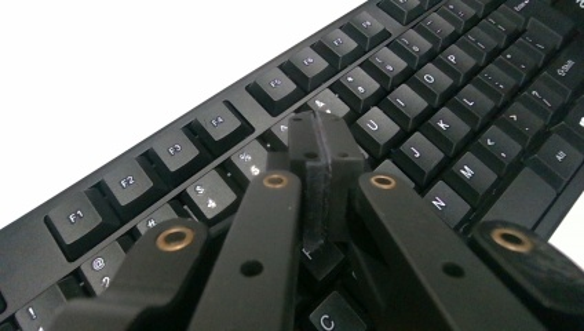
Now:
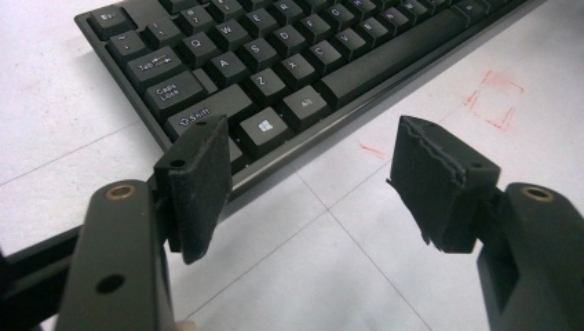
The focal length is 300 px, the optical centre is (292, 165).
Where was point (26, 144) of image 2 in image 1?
out of view
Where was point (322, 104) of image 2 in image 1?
out of view
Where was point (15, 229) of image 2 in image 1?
out of view
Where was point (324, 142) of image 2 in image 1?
out of view
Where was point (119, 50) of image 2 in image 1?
out of view
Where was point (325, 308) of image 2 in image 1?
out of view
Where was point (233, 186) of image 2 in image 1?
out of view
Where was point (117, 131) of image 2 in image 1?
out of view
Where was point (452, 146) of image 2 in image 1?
on the gripper
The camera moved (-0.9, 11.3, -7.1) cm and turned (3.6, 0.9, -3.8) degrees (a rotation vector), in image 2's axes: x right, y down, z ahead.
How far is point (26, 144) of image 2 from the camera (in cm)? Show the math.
In image 1: out of view, so can't triangulate
Depth ≈ 13.6 cm
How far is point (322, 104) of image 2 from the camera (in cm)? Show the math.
In image 1: out of view, so can't triangulate
Depth ≈ 14.2 cm
